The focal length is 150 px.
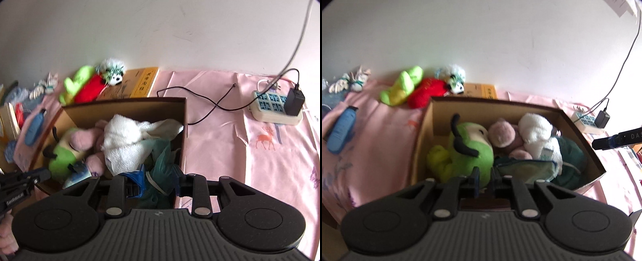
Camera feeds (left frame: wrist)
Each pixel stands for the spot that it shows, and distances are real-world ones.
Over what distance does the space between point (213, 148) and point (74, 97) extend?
0.519 metres

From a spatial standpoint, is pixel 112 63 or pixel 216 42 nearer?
pixel 216 42

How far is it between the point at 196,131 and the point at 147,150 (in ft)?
0.505

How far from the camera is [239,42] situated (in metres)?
0.381

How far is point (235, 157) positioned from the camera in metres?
0.292

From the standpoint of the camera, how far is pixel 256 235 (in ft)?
0.118

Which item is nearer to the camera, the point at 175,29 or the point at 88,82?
the point at 175,29

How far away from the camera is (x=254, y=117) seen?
1.110 feet

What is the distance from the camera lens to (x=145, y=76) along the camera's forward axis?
0.514 meters

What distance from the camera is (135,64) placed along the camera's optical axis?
546 mm

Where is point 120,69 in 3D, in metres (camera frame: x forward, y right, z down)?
(0.518, -0.147, -0.228)

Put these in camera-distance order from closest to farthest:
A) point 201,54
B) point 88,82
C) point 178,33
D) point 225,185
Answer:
point 225,185 → point 178,33 → point 201,54 → point 88,82

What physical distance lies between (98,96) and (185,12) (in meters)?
0.412

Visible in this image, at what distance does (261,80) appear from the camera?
1.276 ft

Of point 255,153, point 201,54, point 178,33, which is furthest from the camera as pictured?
point 201,54

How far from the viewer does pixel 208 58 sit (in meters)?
0.463

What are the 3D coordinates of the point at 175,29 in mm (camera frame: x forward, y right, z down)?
(405, 50, -324)

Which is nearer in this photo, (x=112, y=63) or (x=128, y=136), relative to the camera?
(x=128, y=136)

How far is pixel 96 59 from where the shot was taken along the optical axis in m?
0.544

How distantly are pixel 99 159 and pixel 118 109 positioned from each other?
12.2 centimetres

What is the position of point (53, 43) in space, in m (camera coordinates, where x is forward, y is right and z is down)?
(0.481, -0.492, -0.404)

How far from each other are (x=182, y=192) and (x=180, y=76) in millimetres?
474

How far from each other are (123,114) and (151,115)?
0.063m
